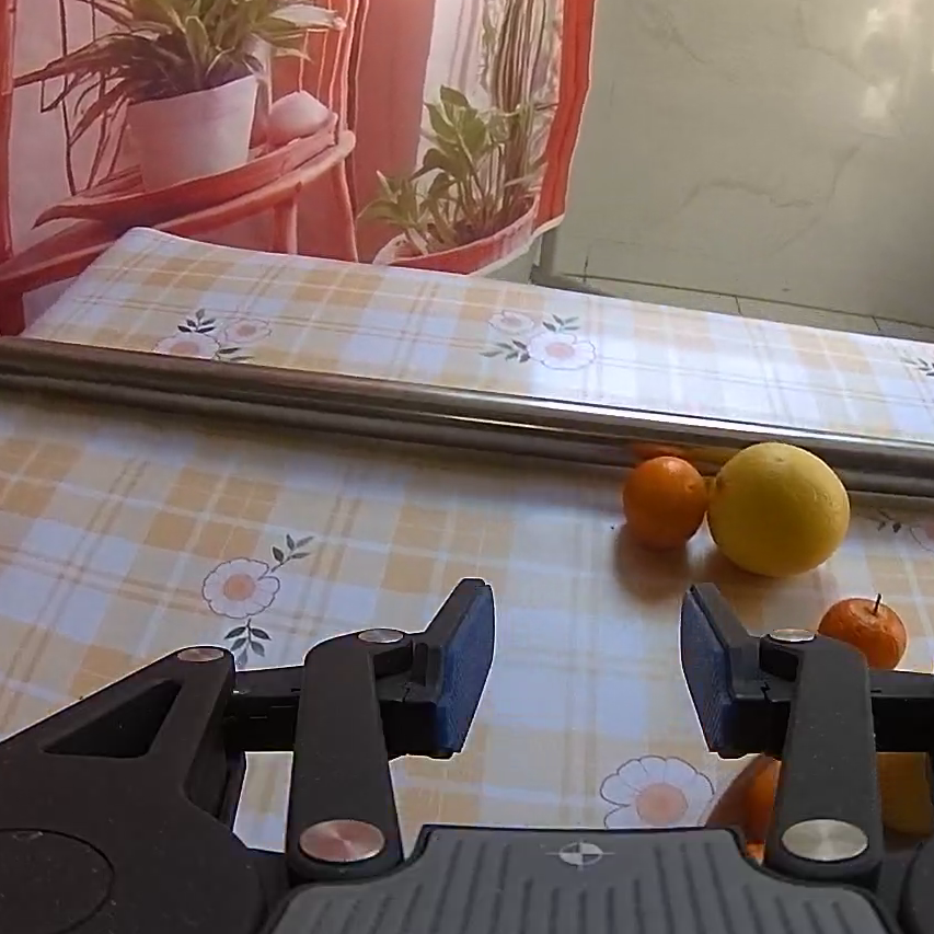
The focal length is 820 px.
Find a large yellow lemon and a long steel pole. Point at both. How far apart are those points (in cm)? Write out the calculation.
Large yellow lemon: pixel (776, 508), depth ≈ 31.6 cm
Long steel pole: pixel (509, 424), depth ≈ 37.0 cm
Difference in the image plane ≈ 11.4 cm
Depth difference = 37.0 - 31.6 = 5.4 cm
Distance = sqrt(difference in the image plane^2 + depth difference^2) = sqrt(11.4^2 + 5.4^2) = 12.6 cm
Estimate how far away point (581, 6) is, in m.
1.09
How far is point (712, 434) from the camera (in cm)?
37.6
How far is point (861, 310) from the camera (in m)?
1.58
